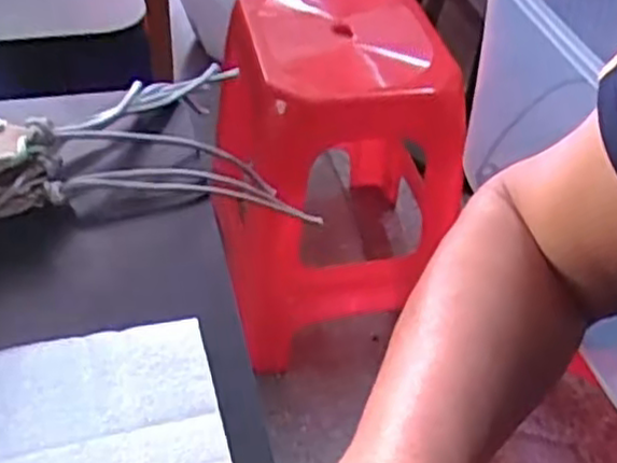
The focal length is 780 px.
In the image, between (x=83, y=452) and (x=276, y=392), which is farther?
(x=276, y=392)

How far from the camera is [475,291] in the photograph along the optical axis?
32.4 centimetres

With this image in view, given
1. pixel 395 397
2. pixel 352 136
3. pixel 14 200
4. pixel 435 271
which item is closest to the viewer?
pixel 395 397

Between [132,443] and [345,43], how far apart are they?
2.899 ft

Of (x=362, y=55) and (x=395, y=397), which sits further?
(x=362, y=55)

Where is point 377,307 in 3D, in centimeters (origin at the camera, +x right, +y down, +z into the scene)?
(10.9, 12.0, 121.9)

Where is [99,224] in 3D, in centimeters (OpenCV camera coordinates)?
(-10.0, -0.3, 38.1)

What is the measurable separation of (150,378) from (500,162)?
57.3 cm

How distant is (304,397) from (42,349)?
90.7 centimetres

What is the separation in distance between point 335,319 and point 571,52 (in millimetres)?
605

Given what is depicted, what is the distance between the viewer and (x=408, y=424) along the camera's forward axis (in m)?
0.25

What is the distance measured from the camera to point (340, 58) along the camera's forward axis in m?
1.11

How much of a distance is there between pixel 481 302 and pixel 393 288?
2.879 feet

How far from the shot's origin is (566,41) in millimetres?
757

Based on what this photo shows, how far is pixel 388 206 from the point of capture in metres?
1.61

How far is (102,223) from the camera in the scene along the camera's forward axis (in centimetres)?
38.1

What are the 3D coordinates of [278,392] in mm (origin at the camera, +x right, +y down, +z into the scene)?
(-47, 254, 1220)

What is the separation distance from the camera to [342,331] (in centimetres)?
124.5

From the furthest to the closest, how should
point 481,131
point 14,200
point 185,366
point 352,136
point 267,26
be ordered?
1. point 267,26
2. point 352,136
3. point 481,131
4. point 14,200
5. point 185,366

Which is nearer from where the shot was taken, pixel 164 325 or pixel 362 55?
pixel 164 325

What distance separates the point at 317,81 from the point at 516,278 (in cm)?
80.2

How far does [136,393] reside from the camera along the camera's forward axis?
0.30 metres

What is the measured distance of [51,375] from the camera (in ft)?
1.00
